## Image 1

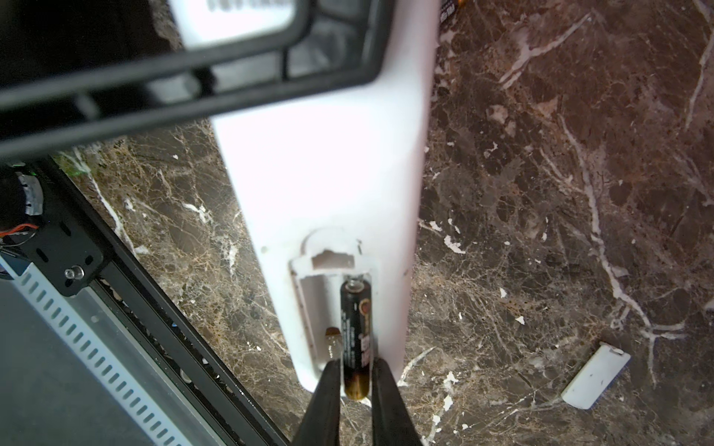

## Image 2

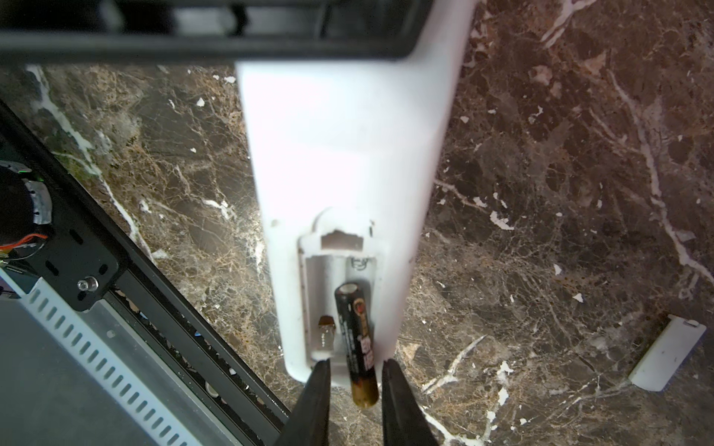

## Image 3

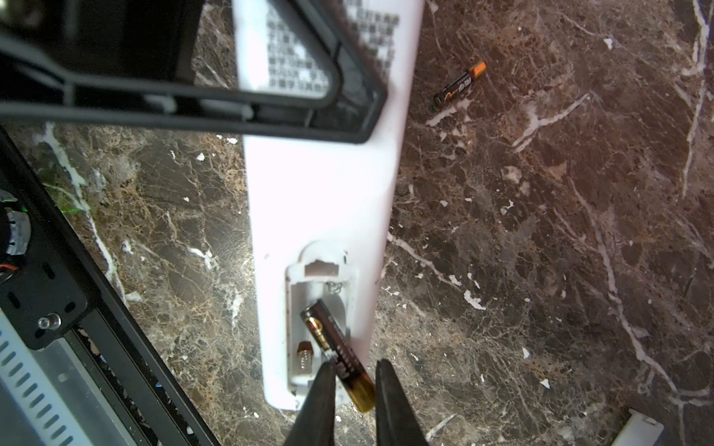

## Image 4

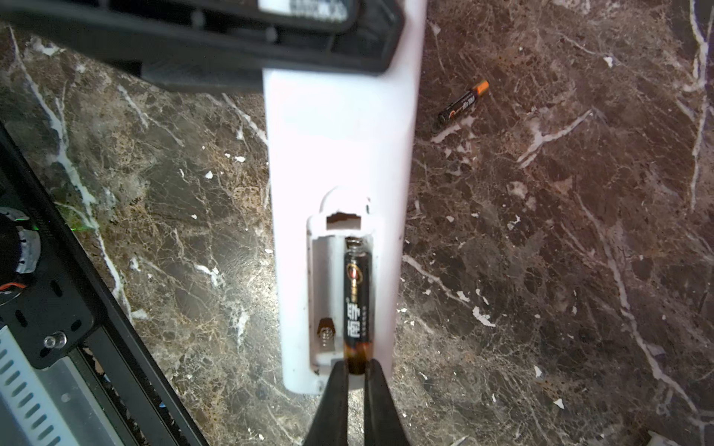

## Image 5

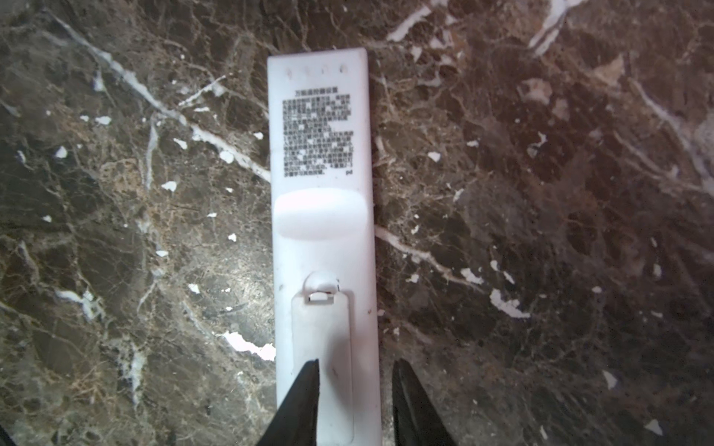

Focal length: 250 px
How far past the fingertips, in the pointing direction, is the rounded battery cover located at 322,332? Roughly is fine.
~0.02 m.

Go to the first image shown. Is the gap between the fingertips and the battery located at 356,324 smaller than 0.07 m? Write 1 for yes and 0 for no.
1

